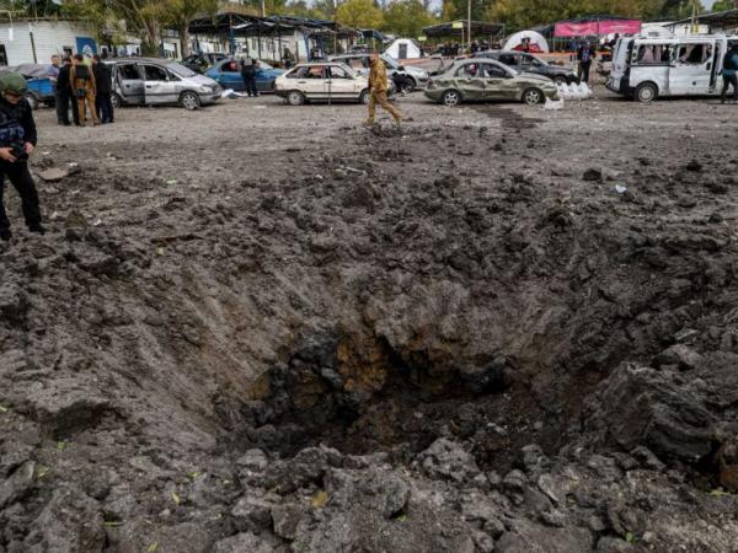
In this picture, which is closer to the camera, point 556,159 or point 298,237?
point 298,237

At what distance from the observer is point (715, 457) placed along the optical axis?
10.1 ft

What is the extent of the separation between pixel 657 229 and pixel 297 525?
5058 mm

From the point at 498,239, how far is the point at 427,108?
11204 millimetres

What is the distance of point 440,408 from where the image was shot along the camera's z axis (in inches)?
229

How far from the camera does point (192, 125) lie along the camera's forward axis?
1398cm

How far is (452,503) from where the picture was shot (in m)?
2.93

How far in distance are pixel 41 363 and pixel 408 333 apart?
140 inches

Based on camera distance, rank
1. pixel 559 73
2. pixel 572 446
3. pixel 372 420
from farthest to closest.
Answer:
pixel 559 73
pixel 372 420
pixel 572 446

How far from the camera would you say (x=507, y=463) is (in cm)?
426

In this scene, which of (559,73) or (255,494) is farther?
(559,73)

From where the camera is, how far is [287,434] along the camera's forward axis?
5.09 meters

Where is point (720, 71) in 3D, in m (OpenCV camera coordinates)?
(10.27, -5.99, 16.73)

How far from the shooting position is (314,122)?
14.3 m

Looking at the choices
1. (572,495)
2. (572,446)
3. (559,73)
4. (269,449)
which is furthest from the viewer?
(559,73)

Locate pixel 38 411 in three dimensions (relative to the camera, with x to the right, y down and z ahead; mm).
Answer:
(-1955, 797, 3393)

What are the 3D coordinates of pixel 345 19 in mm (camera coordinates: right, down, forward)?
(-2233, -23978, 53287)

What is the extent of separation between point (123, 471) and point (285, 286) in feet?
10.4

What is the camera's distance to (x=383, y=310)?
20.6 feet

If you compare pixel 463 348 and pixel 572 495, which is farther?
pixel 463 348

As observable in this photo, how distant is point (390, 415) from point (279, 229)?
2510mm

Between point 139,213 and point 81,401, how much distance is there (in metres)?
3.68

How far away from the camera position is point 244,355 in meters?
5.58
